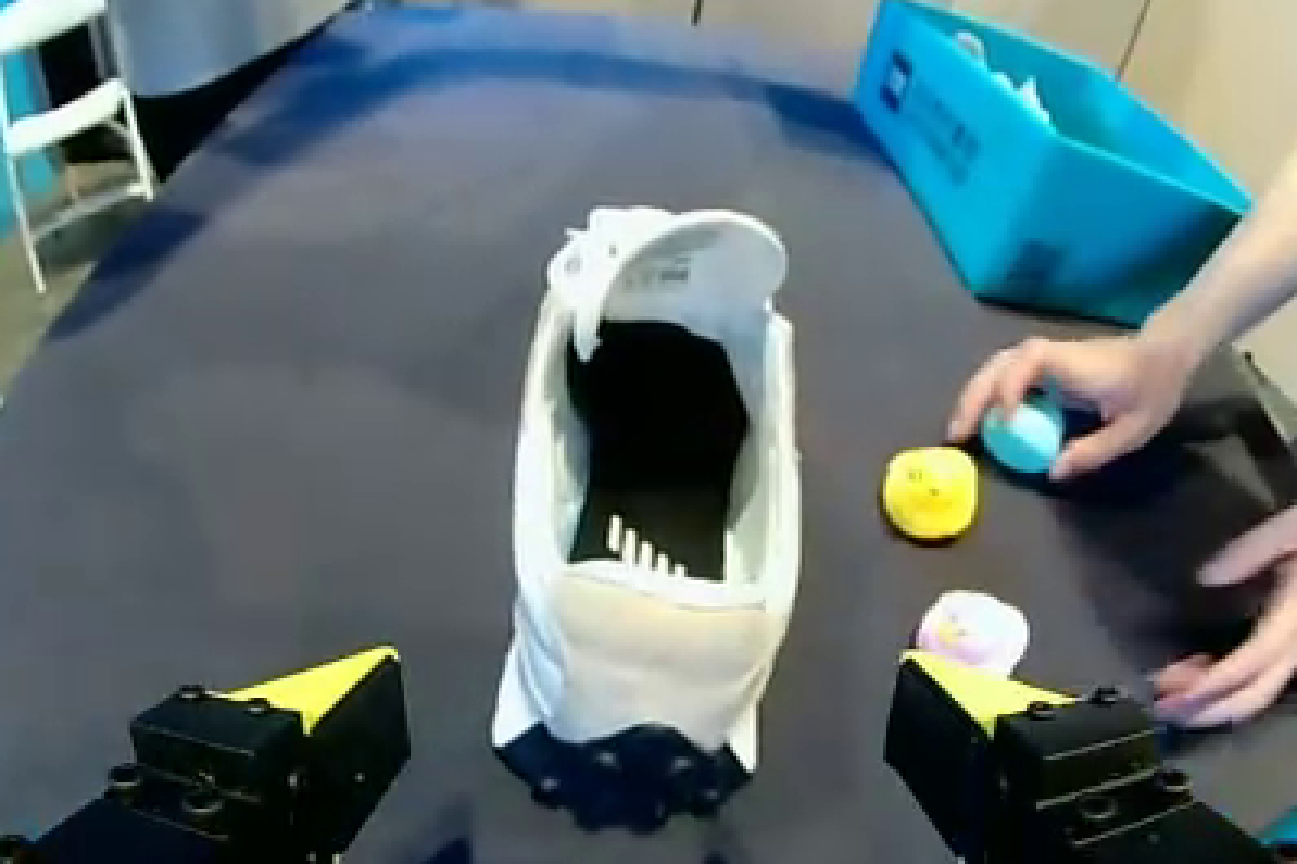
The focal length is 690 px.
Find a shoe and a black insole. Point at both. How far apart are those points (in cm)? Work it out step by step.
Shoe: at (659, 467), depth ≈ 26.0 cm
Black insole: at (653, 396), depth ≈ 26.9 cm
Offset in the image plane ≈ 2.8 cm
Depth offset = 26.9 − 26.0 = 0.9 cm
Distance = √(offset in the image plane² + depth offset²) = √(2.8² + 0.9²) = 2.9 cm
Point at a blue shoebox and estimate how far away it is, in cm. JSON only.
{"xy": [1086, 213], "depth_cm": 40.1}
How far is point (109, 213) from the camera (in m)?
1.632
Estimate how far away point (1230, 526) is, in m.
0.344
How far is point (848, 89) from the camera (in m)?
0.739
